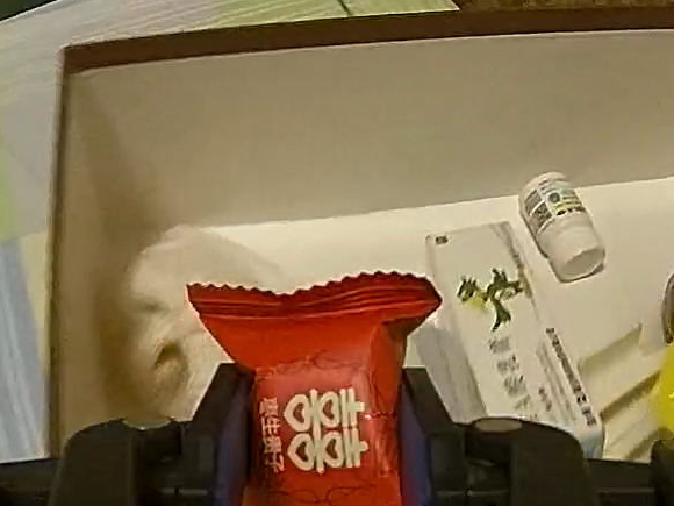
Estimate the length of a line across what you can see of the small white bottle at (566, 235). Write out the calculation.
Physical size ≈ 5.2 cm
Edge pixels: (536, 178), (587, 275)
Size in the image = √((587 - 536)² + (275 - 178)²) = 110 px
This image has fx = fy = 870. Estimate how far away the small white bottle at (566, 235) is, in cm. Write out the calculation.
Distance from the camera = focal length × physical size / size in the image = 870 × 5.2 / 110 = 41.1 cm
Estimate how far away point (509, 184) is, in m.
0.426
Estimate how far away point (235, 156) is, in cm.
38.0
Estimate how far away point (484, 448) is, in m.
0.105
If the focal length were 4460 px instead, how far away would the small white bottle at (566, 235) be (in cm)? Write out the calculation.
Distance from the camera = focal length × physical size / size in the image = 4460 × 5.2 / 110 = 210.8 cm
